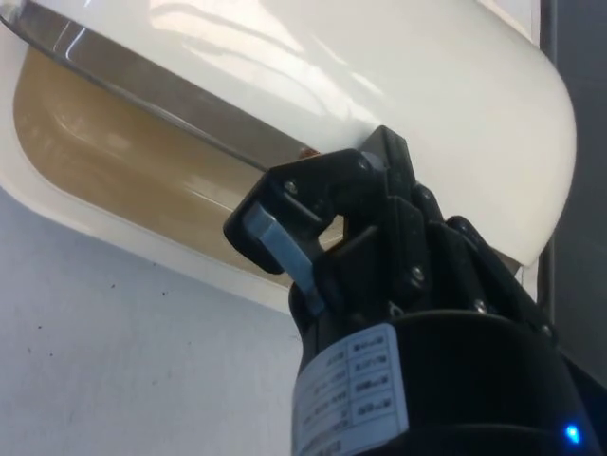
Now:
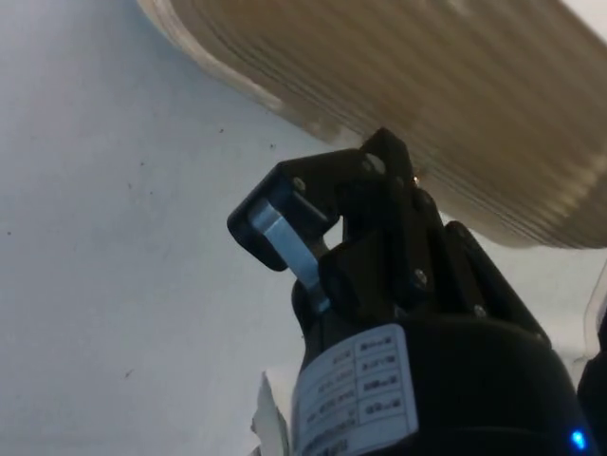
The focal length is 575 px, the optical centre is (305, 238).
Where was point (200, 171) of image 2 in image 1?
[97, 327]
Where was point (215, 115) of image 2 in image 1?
[105, 273]
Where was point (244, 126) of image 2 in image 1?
[133, 280]
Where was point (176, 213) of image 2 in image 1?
[78, 371]
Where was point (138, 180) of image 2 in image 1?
[37, 342]
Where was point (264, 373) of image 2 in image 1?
out of view
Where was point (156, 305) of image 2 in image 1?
out of view
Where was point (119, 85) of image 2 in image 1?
[12, 257]
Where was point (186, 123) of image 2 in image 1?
[78, 283]
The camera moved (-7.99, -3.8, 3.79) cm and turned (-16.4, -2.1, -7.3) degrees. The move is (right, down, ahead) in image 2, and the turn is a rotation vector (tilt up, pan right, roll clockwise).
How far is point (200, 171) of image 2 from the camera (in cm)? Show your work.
In image 1: (97, 327)
Lens distortion: small
Without the rotation = (97, 327) rotated by (16.4, 2.1, 7.3) degrees = (121, 136)
Shift in x = 121 - 200 = -79 px
Pixels from centre = 121 - 305 = -184 px
Depth = (focal length * move right - pixels from centre * move ahead) / shift = (575 * (-7.99) - (-184) * 3.79) / (-79) = (-4594.25 - (-697.36)) / (-79) = -3896.89 / (-79) = 49.3 cm
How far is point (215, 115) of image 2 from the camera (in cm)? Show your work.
In image 1: (105, 273)
Lens distortion: small
Without the rotation = (105, 273) rotated by (16.4, 2.1, 7.3) degrees = (131, 82)
Shift in x = 131 - 215 = -84 px
Pixels from centre = 131 - 305 = -174 px
Depth = (focal length * move right - pixels from centre * move ahead) / shift = (575 * (-7.99) - (-174) * 3.79) / (-84) = (-4594.25 - (-659.46)) / (-84) = -3934.79 / (-84) = 46.8 cm
